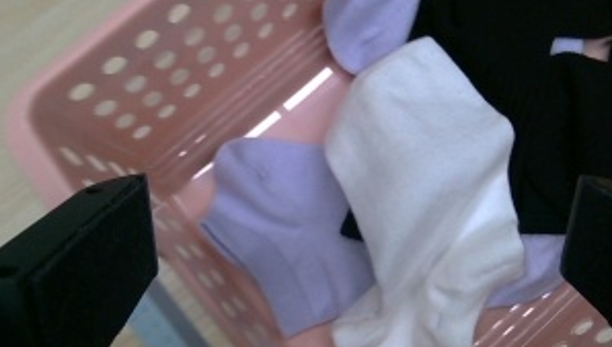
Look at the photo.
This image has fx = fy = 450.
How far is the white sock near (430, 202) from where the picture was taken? roughly 17.7 cm
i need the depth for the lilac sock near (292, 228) roughly 21.5 cm
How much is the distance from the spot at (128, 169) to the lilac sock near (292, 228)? roughly 8.0 cm
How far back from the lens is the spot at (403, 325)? roughly 19.1 cm
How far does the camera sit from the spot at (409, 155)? roughly 18.1 cm
